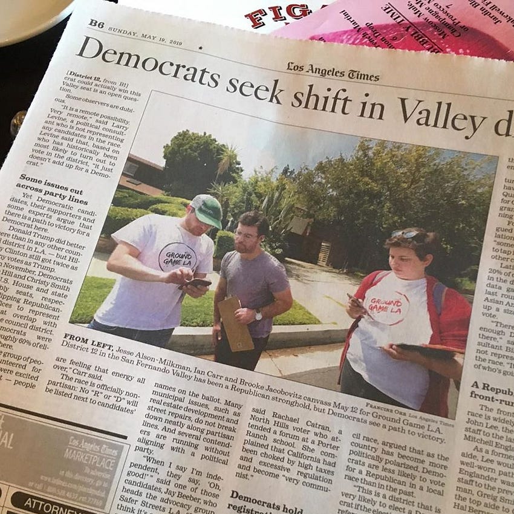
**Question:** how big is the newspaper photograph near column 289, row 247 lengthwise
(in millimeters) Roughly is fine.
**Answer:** about 180mm

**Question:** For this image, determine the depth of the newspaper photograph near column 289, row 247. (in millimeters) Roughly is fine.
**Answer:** about 352mm

